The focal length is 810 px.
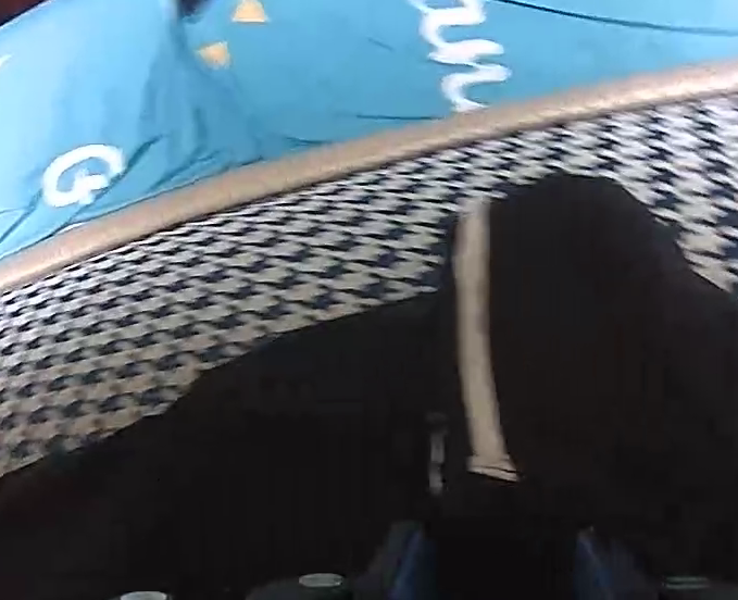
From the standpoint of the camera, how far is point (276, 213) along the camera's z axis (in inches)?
17.95

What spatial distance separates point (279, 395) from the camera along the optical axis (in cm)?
26.9

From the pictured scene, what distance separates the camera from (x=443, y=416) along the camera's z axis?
8.68 inches

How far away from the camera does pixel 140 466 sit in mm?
285

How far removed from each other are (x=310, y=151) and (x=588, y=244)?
0.288 metres

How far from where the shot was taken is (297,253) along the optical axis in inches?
15.89

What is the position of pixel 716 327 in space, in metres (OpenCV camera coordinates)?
(0.088, 0.006, 0.193)

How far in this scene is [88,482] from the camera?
0.292 m

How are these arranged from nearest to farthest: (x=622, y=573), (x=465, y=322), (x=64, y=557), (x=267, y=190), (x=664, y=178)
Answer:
1. (x=622, y=573)
2. (x=465, y=322)
3. (x=64, y=557)
4. (x=664, y=178)
5. (x=267, y=190)

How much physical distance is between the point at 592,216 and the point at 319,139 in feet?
0.920

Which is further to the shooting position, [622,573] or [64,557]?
[64,557]

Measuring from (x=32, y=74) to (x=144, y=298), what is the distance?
0.770ft

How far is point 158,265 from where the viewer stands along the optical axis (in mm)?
461

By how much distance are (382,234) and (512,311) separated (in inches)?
6.39

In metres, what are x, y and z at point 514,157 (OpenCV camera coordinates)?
(0.072, -0.073, 0.403)

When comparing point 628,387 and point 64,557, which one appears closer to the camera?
point 628,387

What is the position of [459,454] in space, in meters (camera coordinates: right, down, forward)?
(0.023, 0.040, 0.208)

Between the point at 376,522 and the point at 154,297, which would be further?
the point at 154,297

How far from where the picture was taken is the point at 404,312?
277mm

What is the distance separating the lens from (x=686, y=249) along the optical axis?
289mm

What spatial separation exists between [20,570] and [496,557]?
0.595 ft

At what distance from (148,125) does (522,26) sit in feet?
0.824

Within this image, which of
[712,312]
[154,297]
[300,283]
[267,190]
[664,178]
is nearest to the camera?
[712,312]
